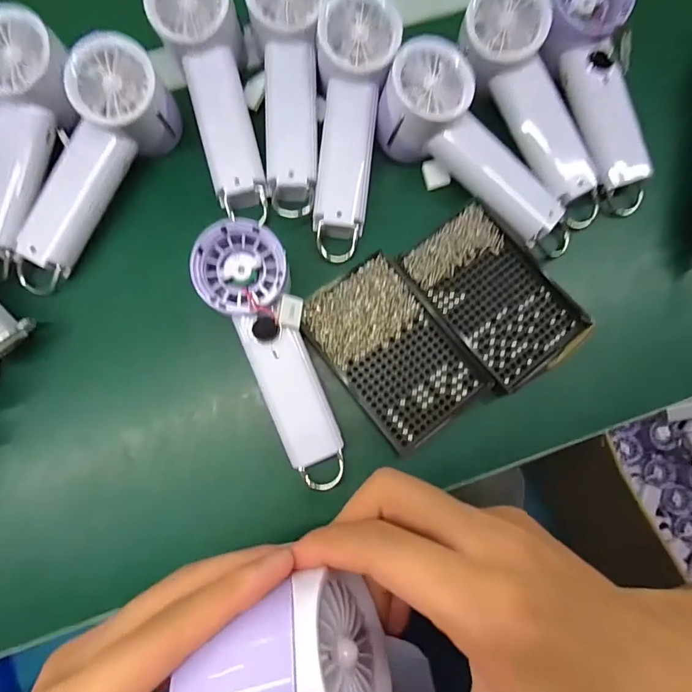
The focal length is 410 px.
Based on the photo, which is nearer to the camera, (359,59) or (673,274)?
(359,59)

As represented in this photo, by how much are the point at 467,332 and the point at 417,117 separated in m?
0.17

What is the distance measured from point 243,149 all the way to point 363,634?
1.087 feet

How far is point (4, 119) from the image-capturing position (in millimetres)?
319

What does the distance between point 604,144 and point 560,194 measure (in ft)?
0.21

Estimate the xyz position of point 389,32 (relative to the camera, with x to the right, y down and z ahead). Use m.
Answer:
(0.033, -0.238, 0.314)

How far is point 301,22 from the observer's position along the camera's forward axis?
1.047 ft

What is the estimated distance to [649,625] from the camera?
0.492 feet

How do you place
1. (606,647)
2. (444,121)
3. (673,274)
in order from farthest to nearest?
(673,274) > (444,121) > (606,647)

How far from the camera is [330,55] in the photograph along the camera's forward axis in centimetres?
31.5

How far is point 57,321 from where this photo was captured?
338 mm

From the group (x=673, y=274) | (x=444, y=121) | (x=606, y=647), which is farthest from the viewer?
(x=673, y=274)

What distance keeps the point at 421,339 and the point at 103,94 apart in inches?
11.75

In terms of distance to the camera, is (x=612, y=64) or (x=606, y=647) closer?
(x=606, y=647)

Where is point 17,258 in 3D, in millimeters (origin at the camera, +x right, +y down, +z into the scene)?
(-259, -69, 326)

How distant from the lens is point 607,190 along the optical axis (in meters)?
0.34

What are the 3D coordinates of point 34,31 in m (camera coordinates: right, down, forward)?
(-0.226, -0.228, 0.300)

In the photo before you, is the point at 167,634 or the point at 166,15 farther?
the point at 166,15

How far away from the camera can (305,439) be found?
301 mm

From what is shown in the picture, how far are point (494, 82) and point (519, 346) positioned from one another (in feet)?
0.71

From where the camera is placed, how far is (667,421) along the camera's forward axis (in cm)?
88.3

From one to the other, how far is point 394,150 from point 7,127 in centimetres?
30.4

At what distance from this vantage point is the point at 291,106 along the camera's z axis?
1.099ft
